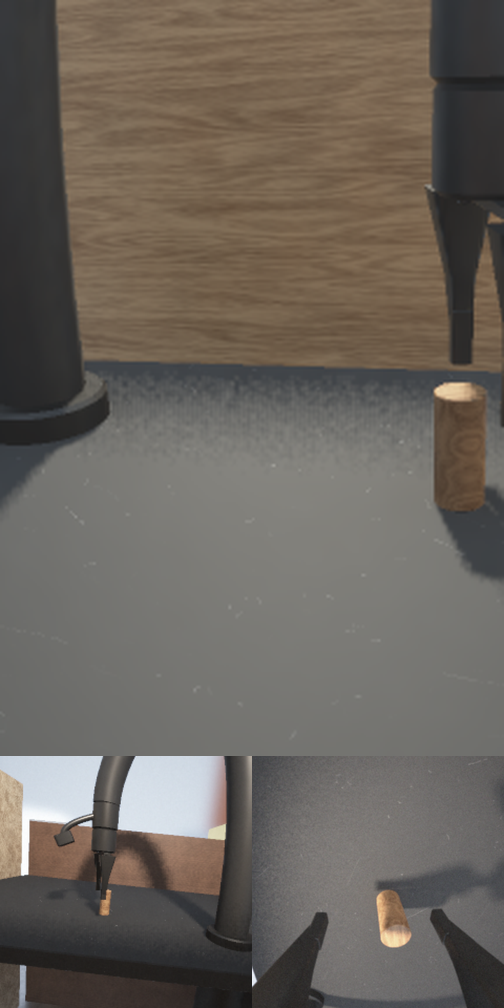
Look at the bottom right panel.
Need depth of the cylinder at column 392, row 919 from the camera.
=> About 5.3 in.
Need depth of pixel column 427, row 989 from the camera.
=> About 11.3 in.
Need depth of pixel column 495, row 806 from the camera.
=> About 5.9 in.
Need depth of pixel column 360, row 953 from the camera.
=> About 8.8 in.
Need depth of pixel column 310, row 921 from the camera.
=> About 7.7 in.
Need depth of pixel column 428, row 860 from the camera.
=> About 6.8 in.
